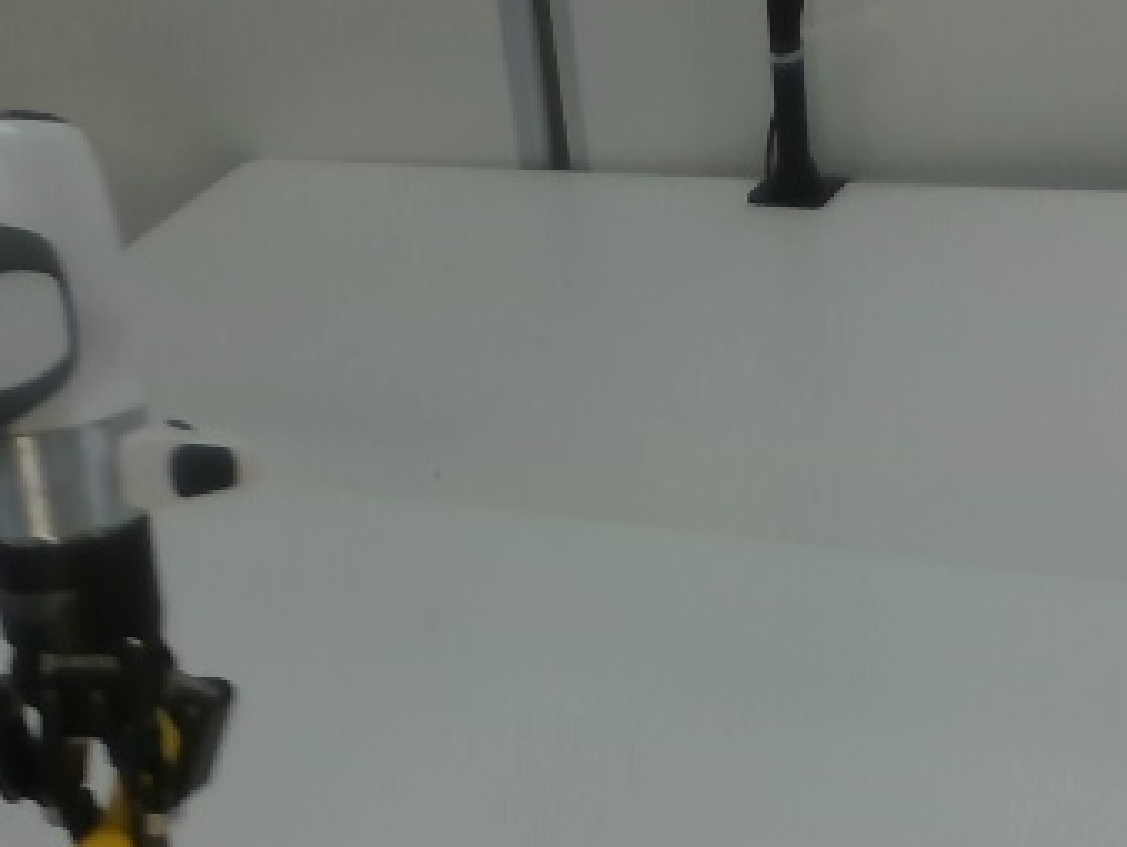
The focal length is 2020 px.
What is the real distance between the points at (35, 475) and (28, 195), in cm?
11.9
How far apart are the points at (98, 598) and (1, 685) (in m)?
0.093
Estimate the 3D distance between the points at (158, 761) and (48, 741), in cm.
5.2
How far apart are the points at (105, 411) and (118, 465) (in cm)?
2.4
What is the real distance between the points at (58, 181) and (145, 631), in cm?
20.4
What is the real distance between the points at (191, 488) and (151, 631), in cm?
6.9
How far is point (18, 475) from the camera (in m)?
0.871
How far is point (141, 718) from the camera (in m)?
0.933
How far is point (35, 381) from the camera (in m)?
0.815
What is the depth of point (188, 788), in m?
0.936
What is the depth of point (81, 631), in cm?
90.0
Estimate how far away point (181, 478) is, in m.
0.907
